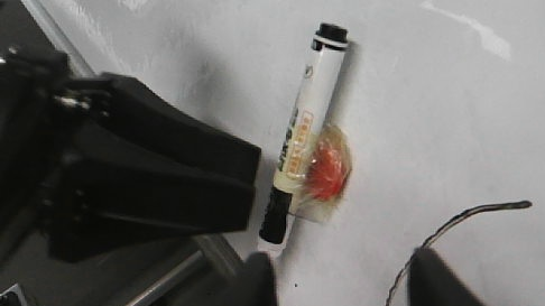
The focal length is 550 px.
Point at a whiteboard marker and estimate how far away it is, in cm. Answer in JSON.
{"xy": [330, 45], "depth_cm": 23.9}
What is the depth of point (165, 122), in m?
0.220
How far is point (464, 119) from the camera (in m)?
0.222
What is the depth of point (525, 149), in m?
0.205
